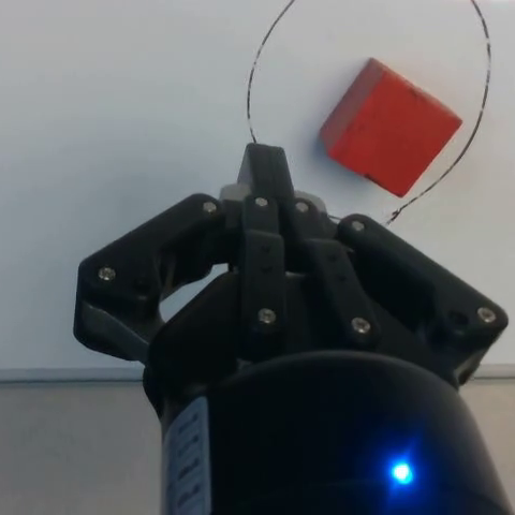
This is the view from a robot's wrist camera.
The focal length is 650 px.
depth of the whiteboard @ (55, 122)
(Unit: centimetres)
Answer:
roughly 40.4 centimetres
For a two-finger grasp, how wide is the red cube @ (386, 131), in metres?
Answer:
roughly 0.061 metres
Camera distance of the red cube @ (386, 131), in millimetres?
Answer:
roughly 338 millimetres
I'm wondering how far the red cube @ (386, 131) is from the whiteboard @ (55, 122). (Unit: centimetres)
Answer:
roughly 19.6 centimetres
